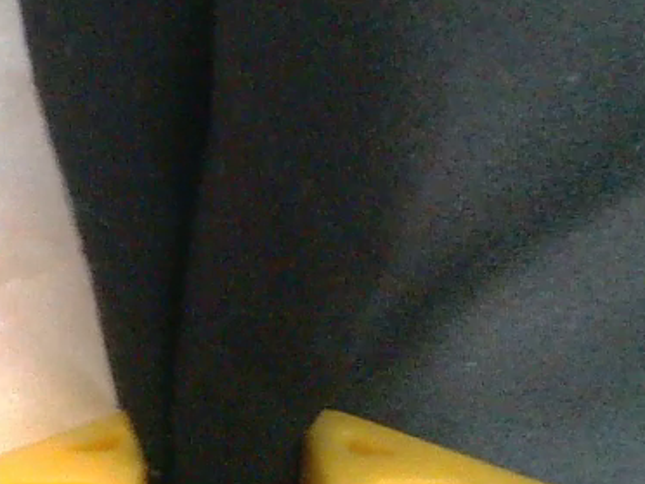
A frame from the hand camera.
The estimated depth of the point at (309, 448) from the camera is 85 millimetres.
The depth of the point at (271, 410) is 79 millimetres.
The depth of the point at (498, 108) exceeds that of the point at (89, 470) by 26 millimetres.
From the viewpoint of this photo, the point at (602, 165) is 114 millimetres away.
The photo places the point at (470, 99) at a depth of 94 millimetres.
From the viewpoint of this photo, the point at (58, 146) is 71 millimetres away.
